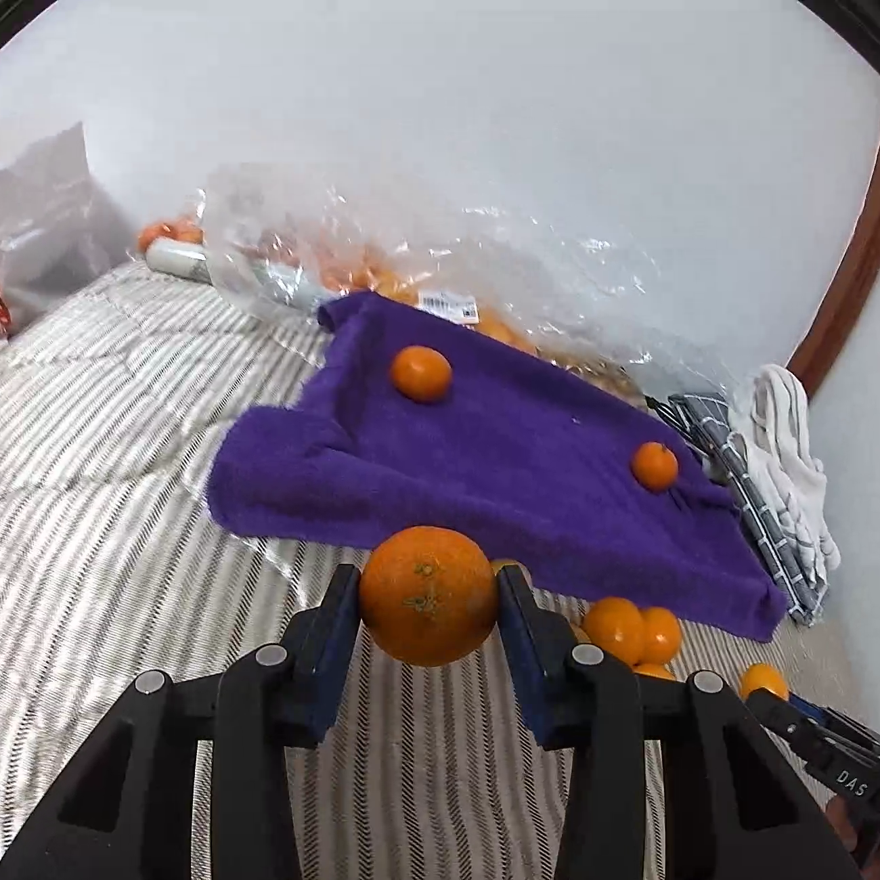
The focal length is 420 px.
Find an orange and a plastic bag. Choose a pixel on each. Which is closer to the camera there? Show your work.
Orange: pixel (428, 596), depth ≈ 10.2 cm
Plastic bag: pixel (435, 251), depth ≈ 36.2 cm
Compare the depths: 10.2 < 36.2
Closer: orange
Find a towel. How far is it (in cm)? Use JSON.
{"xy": [503, 461], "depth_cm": 26.1}
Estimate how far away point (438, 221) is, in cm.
38.3
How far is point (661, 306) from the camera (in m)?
0.462
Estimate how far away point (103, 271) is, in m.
0.340
